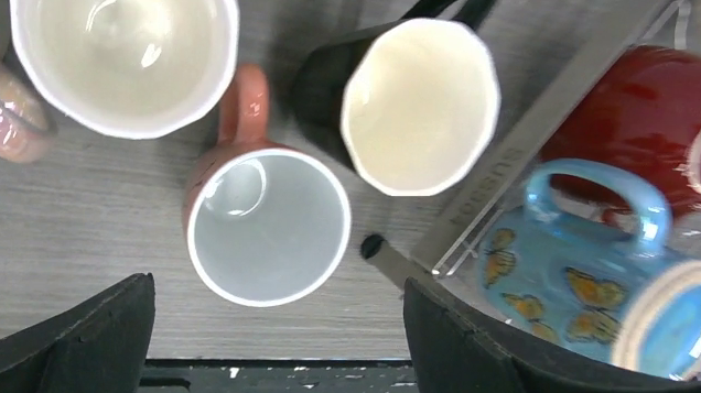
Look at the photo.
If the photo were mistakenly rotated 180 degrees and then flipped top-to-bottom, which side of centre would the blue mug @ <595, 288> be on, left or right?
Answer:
Left
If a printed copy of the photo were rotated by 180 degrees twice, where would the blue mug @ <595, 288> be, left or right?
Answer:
Right
